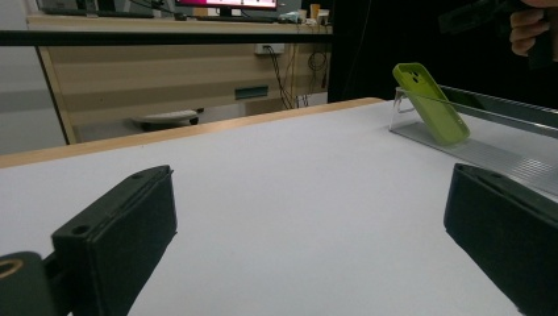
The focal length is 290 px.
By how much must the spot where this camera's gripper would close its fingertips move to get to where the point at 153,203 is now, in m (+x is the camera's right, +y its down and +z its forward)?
(-0.045, 0.006, -0.034)

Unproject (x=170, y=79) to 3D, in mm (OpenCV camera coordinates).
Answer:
(-516, -372, 1361)

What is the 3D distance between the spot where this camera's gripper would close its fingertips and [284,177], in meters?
0.215

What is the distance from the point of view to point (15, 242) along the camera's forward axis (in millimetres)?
216

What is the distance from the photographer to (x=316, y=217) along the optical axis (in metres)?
0.262

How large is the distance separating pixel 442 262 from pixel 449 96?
1.119ft

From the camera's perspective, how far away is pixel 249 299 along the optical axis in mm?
183

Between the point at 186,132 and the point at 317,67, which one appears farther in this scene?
the point at 317,67

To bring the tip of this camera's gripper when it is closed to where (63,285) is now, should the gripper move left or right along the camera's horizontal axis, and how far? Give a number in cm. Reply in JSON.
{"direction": "left", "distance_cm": 5.3}

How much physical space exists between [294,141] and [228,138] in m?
0.097

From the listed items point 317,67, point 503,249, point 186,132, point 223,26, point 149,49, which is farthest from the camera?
point 317,67

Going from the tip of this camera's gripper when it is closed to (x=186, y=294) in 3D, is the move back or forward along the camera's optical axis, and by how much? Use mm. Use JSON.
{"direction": "forward", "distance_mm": 71}

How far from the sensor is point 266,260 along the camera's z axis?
0.701 ft

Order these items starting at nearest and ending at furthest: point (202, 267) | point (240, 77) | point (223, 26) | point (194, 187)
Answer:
point (202, 267)
point (194, 187)
point (223, 26)
point (240, 77)

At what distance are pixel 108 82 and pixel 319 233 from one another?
130.6cm

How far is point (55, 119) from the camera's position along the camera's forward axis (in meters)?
1.148

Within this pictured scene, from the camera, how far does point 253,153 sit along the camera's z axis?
0.378m

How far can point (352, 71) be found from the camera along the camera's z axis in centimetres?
137.0

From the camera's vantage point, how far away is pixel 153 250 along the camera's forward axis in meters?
0.079

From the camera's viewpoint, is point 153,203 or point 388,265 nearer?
point 153,203

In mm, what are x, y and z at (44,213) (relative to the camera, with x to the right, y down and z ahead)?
(-206, 50, 248)

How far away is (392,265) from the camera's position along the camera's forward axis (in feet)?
0.705

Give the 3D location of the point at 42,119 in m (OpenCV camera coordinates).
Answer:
(-0.936, -0.152, 1.123)

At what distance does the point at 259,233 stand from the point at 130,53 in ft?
4.162

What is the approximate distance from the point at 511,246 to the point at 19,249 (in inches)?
11.42

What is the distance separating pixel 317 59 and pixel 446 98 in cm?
136.3

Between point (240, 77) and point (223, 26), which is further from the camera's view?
point (240, 77)
